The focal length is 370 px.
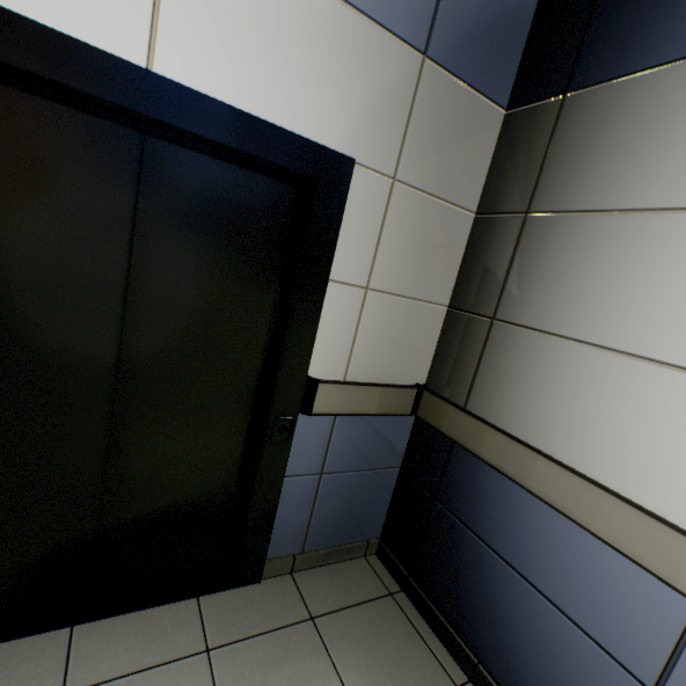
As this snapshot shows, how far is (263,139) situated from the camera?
1.36 m

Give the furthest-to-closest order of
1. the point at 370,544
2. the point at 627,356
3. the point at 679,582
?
the point at 370,544 > the point at 627,356 > the point at 679,582

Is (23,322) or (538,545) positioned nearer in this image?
(23,322)

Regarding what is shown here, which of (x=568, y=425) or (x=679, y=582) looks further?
(x=568, y=425)

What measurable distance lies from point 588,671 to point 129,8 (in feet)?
8.72

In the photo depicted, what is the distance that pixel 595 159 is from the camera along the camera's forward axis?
1517 millimetres

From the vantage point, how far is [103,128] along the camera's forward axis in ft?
4.04

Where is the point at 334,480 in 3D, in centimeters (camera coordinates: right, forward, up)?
(-5, 202, -76)

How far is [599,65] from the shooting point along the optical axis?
5.07ft

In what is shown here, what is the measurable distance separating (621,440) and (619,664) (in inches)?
29.4

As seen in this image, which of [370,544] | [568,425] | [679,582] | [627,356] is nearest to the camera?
[679,582]

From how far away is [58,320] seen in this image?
131cm

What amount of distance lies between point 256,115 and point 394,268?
2.86 ft

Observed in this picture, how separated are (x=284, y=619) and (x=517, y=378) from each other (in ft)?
5.21

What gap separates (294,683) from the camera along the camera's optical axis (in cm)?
149

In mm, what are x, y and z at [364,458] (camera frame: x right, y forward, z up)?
(118, 2089, -656)

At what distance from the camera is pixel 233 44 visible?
49.7 inches

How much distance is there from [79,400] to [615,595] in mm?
2073

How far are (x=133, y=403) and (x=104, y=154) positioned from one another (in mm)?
932

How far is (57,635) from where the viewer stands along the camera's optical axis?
1.44 metres

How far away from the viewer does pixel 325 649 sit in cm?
166

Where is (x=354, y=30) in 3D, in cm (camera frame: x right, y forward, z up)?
(4, 144, 119)

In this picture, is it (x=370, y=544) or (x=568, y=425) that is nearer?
(x=568, y=425)
